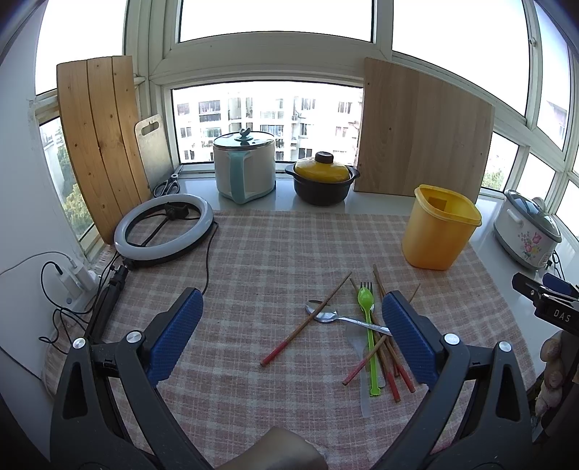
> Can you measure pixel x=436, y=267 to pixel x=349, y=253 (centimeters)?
It comes to 20 centimeters.
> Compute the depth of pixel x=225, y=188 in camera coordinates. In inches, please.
I'd estimate 22 inches.
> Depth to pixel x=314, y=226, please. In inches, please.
About 20 inches from the camera.
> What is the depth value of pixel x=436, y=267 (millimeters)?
Somewhere near 389 millimeters.
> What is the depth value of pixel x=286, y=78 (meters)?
Roughly 0.55 meters from the viewpoint.
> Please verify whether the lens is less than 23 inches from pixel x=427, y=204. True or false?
true
